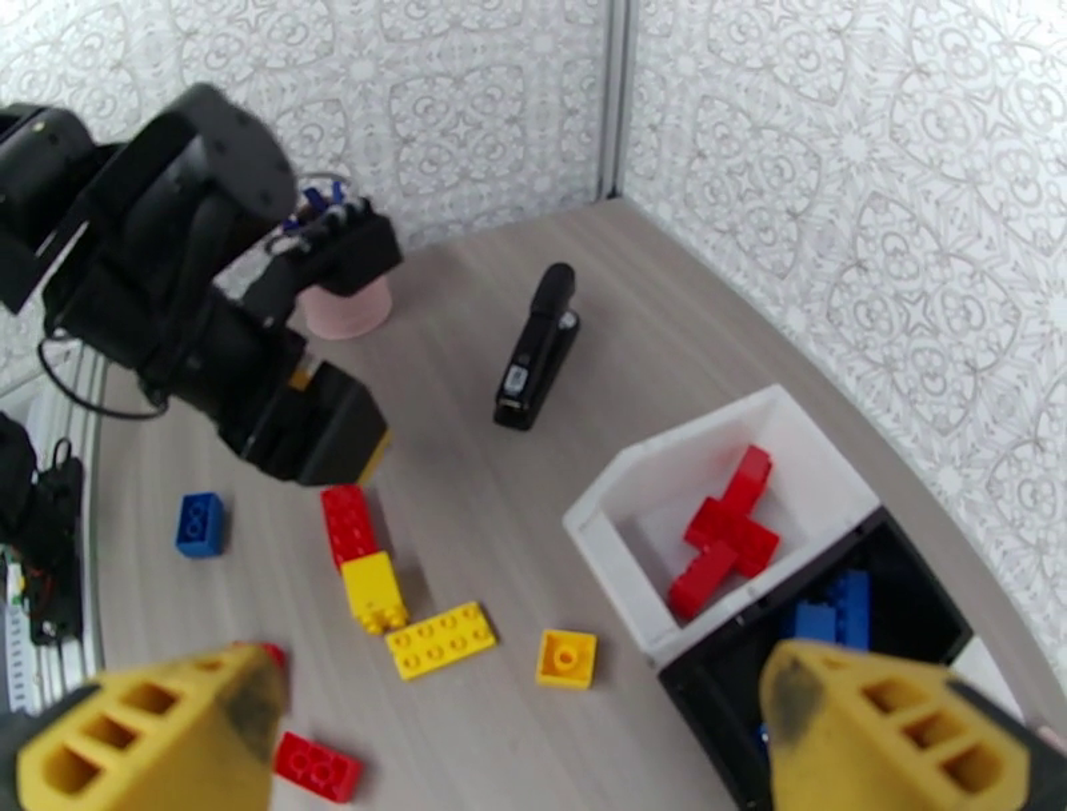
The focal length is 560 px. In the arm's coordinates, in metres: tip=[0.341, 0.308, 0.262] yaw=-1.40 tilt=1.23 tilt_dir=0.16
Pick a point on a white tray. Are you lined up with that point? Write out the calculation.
White tray: at (626, 495)
Spot straight below the gripper: (532, 784)
Error right in the image ≈ 0.063 m
Error up in the image ≈ 0.182 m
Image right, in the arm's axes = (cos(yaw), sin(yaw)) = (cos(-1.40), sin(-1.40)) = (0.170, -0.985)
Image up, in the arm's axes = (-sin(yaw), cos(yaw)) = (0.985, 0.170)
Move = error right × image right + error up × image up = 0.063 × (0.170, -0.985) + 0.182 × (0.985, 0.170) = (0.190, -0.031) m
Target = tip + move = (0.341, 0.308) + (0.190, -0.031) = (0.531, 0.277) m
Length of the move = √(0.190² + (-0.031)²) = 0.193 m
Lined up (within 0.02 m)? 0.193 ≥ 0.02, so no
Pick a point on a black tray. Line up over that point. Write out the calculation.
Black tray: at (912, 586)
Spot straight below the gripper: (532, 784)
Error right in the image ≈ 0.250 m
Error up in the image ≈ 0.081 m
Image right, in the arm's axes = (cos(yaw), sin(yaw)) = (cos(-1.40), sin(-1.40)) = (0.170, -0.985)
Image up, in the arm's axes = (-sin(yaw), cos(yaw)) = (0.985, 0.170)
Move = error right × image right + error up × image up = 0.250 × (0.170, -0.985) + 0.081 × (0.985, 0.170) = (0.122, -0.232) m
Target = tip + move = (0.341, 0.308) + (0.122, -0.232) = (0.463, 0.076) m
Length of the move = √(0.122² + (-0.232)²) = 0.262 m
Lined up before moving (within 0.02 m)? 0.262 ≥ 0.02, so no
